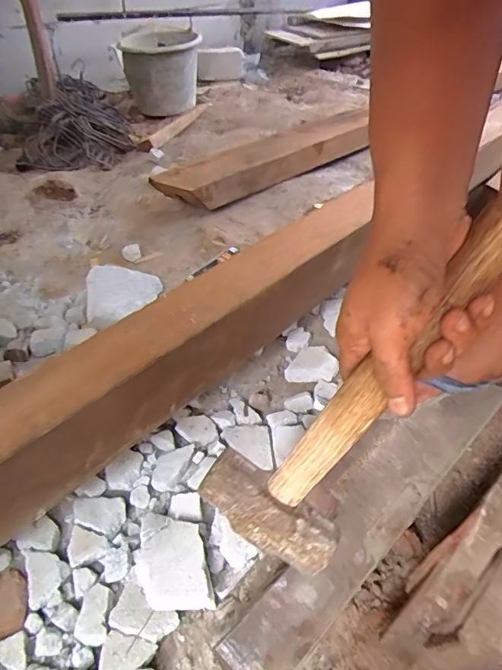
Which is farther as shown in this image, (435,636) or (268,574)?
(268,574)

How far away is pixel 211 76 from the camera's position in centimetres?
192.2

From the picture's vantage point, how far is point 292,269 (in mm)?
541

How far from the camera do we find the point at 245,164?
104.6 centimetres

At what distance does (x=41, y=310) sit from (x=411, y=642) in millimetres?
702

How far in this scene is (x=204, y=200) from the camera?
0.996 meters

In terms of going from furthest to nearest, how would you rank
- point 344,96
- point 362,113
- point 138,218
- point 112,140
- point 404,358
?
1. point 344,96
2. point 112,140
3. point 362,113
4. point 138,218
5. point 404,358

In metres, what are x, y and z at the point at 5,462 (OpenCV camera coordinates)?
(-0.187, 0.097, 0.354)

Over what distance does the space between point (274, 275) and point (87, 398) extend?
0.801 feet

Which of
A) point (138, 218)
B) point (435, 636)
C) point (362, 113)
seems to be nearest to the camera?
point (435, 636)

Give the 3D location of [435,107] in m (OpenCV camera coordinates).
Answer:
(0.097, -0.120, 0.245)

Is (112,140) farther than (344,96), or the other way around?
(344,96)

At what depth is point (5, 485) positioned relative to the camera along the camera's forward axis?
0.364m

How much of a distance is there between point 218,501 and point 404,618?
0.184m

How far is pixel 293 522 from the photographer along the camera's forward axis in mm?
330

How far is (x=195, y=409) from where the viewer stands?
64.0cm

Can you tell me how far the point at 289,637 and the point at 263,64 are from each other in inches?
92.36

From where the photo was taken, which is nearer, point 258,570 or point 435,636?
point 435,636

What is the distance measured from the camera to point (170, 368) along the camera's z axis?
45.7 centimetres

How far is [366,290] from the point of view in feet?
0.858

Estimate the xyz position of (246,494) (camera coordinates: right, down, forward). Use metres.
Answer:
(-0.004, 0.114, 0.332)

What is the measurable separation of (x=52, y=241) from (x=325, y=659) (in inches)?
34.78

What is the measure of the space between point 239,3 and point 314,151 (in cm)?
153.4
